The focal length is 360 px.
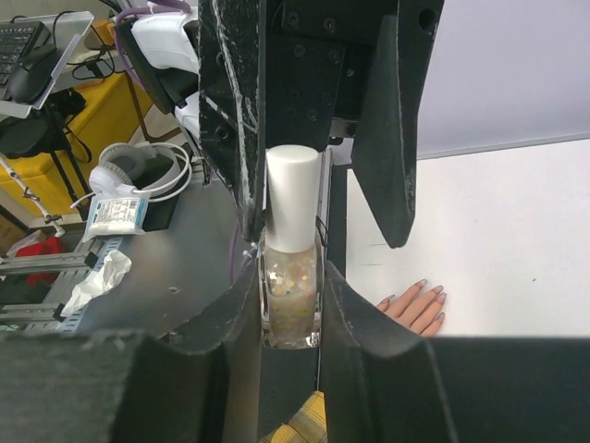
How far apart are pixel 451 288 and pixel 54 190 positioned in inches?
91.74

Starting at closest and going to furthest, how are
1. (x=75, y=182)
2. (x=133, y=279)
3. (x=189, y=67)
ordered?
(x=189, y=67) → (x=133, y=279) → (x=75, y=182)

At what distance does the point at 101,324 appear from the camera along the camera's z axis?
0.652 m

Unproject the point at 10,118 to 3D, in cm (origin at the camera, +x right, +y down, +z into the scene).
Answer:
(-166.8, -60.1, 211.0)

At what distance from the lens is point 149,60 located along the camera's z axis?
44.5cm

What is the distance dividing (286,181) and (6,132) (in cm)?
252.0

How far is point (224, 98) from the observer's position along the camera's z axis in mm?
144

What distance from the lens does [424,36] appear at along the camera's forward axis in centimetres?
13.1

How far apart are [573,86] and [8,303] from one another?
1207 mm

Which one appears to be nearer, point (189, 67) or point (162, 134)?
point (189, 67)

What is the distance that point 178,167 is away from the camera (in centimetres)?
84.1

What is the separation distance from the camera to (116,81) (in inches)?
105.12

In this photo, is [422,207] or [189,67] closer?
[189,67]

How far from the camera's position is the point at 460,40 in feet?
2.088

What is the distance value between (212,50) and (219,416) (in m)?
0.124

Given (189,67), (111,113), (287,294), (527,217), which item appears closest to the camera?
(287,294)

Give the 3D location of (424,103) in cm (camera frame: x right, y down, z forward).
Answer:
(26.4, -24.1, 73.3)

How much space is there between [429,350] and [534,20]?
76.9 centimetres

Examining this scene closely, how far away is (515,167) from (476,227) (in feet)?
0.545

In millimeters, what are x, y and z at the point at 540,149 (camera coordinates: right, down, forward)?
(462, -135, 672)

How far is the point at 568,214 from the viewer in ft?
1.852

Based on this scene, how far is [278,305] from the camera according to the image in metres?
0.115

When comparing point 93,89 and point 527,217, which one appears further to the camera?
point 93,89
